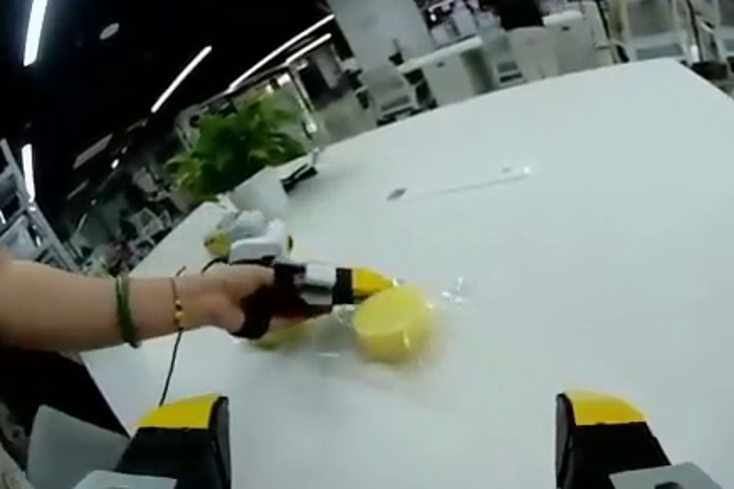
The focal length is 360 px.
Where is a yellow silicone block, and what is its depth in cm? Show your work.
Pixel: (393, 321)
Edges: (360, 342), (430, 307)
Span in pixels = √((430 − 360)² + (342 − 307)²) = 78 px
Physical span ≈ 7.6 cm
Depth = focal length × physical span ÷ span in pixels = 360 × 7.6 ÷ 78 = 35.1 cm
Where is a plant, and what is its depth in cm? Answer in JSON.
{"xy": [251, 140], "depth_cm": 83.4}
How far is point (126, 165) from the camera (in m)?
4.497
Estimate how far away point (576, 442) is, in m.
0.070
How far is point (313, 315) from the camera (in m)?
0.385
